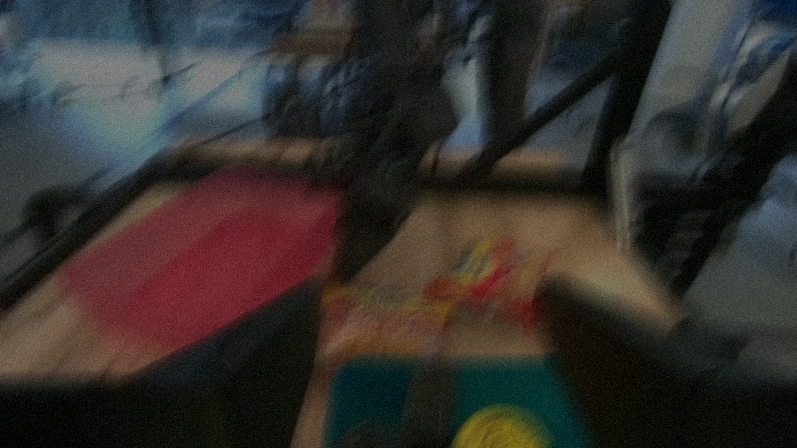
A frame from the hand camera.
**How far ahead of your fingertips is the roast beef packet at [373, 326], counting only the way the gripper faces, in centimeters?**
20.8

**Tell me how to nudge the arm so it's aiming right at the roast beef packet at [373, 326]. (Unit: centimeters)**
left: 3.6, down: 14.8

